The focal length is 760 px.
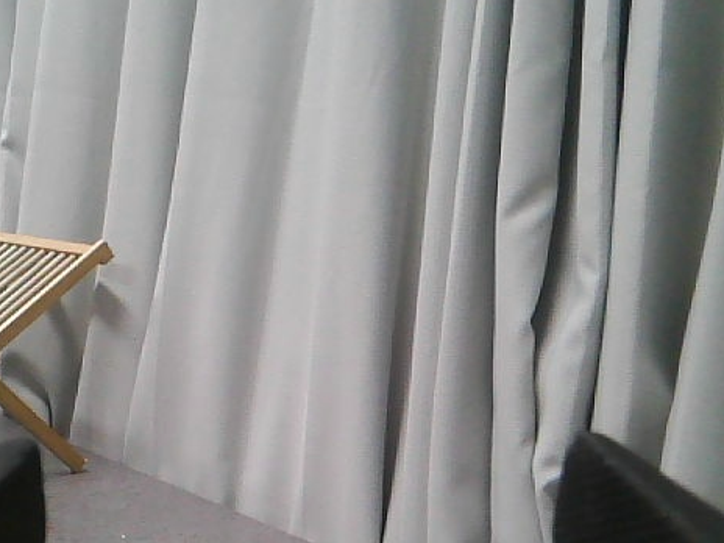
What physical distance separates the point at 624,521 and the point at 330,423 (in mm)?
674

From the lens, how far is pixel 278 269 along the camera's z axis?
2.798 feet

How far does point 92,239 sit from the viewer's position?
1.000 metres

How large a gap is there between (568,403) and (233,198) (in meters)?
0.429

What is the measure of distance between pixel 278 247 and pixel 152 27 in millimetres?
314

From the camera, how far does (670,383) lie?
0.595 m

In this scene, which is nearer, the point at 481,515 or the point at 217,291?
the point at 481,515

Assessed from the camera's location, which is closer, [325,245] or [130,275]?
[325,245]

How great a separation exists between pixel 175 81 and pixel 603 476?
35.04 inches

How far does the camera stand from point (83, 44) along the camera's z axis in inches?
39.11

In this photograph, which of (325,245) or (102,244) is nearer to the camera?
(325,245)

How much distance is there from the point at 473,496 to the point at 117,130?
23.97 inches

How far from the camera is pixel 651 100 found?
0.581 m

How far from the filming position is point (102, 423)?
96.0 cm

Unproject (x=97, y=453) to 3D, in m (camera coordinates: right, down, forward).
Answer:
(-0.340, 0.234, 0.963)

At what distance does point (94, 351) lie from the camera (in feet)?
3.176

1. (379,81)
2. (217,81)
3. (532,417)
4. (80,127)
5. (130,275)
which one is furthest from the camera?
(80,127)

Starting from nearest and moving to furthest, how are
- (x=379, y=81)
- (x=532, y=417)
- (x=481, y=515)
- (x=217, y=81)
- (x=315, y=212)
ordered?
(x=532, y=417)
(x=481, y=515)
(x=379, y=81)
(x=315, y=212)
(x=217, y=81)

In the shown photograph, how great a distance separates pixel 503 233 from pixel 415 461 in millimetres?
223

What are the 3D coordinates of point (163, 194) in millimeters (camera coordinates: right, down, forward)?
(-244, -95, 925)

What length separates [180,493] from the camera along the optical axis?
0.855m

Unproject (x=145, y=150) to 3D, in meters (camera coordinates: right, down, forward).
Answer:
(-0.264, -0.148, 0.923)

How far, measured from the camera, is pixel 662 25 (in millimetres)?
579
